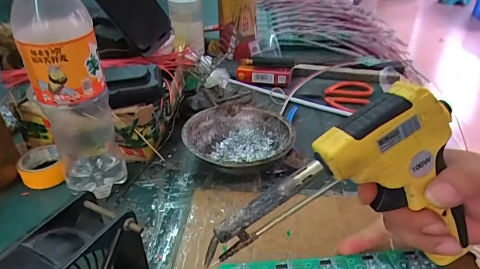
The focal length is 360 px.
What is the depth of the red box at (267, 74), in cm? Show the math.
Edges: (235, 74), (291, 77)
True size: about 9.1 cm
Apparent size = sqrt((291 - 235)^2 + (77 - 74)^2) = 56 px
Distance = focal length * true size / apparent size = 360 * 9.1 / 56 = 58.5 cm
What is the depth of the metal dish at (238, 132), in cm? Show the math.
Edges: (184, 123), (292, 147)
True size: about 13.2 cm
Apparent size = sqrt((292 - 184)^2 + (147 - 123)^2) = 111 px
Distance = focal length * true size / apparent size = 360 * 13.2 / 111 = 42.8 cm
